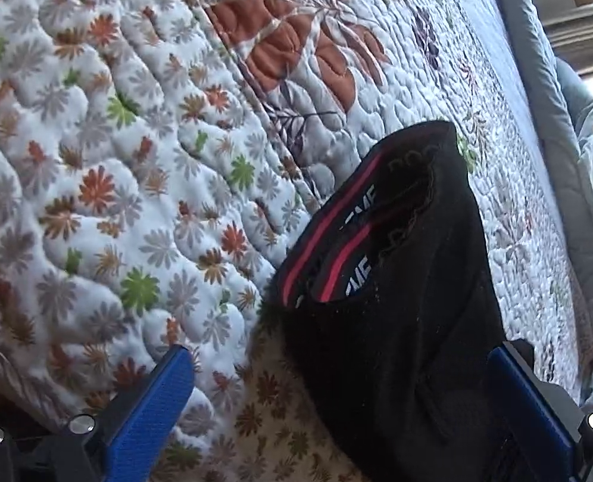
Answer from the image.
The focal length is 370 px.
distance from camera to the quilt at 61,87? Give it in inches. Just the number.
3.8
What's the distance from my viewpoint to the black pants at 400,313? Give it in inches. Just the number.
5.5
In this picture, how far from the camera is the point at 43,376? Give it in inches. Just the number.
3.5
